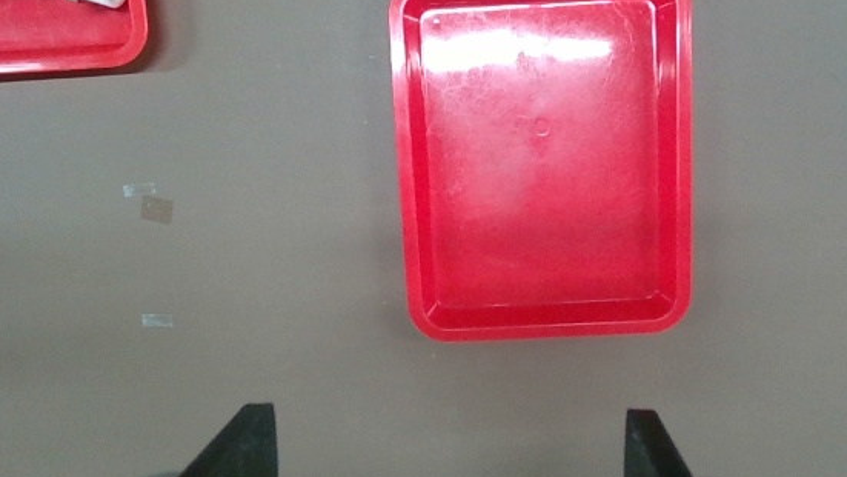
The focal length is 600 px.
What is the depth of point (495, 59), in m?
0.55
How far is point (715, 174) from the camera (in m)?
0.57
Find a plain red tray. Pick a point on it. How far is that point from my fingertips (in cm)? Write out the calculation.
Where the fingertips would meet: pixel (456, 420), depth ≈ 16.4 cm
Plain red tray: pixel (541, 79), depth ≈ 55.4 cm
Ahead = object depth − fingertip depth = 55.4 − 16.4 = 39.0 cm
Right of the fingertips ≈ 5.4 cm
Down from the fingertips ≈ -17.6 cm
Total distance = √(ahead² + right² + down²) = √(39.0² + 5.4² + (-17.6)²) = 43.1 cm
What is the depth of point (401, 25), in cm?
51.9
